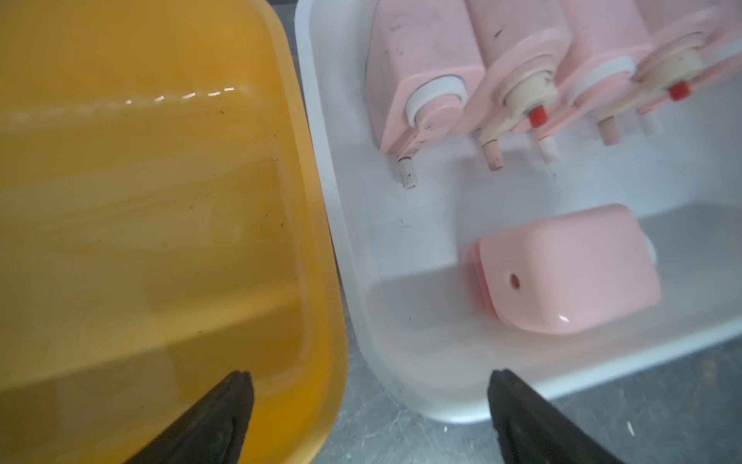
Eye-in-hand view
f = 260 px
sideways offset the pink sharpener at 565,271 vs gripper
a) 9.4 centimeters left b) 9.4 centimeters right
b

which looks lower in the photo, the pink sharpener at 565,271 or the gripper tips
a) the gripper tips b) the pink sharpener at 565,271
a

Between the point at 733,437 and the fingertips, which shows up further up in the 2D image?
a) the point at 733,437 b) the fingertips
b

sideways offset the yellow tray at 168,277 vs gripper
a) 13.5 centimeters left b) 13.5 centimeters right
a

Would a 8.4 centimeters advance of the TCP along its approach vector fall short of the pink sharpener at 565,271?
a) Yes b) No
b

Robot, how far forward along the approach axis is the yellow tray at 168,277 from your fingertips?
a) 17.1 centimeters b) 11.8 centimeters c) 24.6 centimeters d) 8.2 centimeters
d

